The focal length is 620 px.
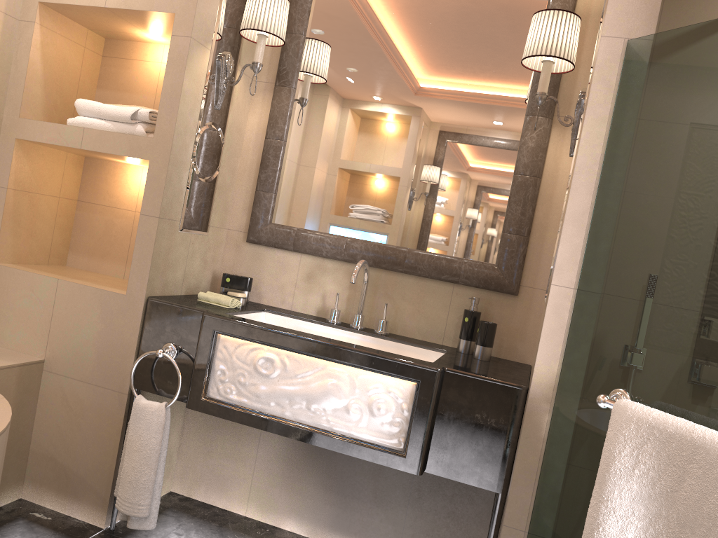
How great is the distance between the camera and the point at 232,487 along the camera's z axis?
2.55 m

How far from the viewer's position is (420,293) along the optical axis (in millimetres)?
2424

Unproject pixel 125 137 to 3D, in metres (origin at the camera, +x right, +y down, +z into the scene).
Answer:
(-0.84, -0.47, 2.23)

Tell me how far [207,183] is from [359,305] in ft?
2.50

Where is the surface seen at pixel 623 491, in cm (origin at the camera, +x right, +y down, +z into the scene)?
(53, 45, 125)

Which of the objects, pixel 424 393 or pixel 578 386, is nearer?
pixel 424 393

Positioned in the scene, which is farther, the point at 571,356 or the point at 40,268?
the point at 571,356

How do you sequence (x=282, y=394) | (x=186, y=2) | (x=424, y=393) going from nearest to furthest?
(x=424, y=393)
(x=282, y=394)
(x=186, y=2)

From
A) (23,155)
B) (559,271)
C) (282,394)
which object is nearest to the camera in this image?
(559,271)

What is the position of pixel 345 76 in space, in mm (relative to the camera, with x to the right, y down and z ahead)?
(-55, -779, 2508)

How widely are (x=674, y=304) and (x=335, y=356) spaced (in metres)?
2.63

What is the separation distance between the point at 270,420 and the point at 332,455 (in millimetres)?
522

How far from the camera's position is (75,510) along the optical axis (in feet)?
7.44

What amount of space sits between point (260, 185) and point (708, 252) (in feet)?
9.09

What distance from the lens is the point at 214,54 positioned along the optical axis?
7.60 ft

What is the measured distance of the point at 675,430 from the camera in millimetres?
1193

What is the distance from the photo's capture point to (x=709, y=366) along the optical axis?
11.7 feet

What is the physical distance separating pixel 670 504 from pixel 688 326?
2.83m

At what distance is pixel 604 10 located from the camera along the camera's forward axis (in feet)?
5.90

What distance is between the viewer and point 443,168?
7.84ft

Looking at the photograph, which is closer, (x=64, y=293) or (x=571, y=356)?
(x=64, y=293)

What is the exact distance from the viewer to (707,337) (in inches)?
142

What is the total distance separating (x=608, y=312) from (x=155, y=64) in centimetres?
284
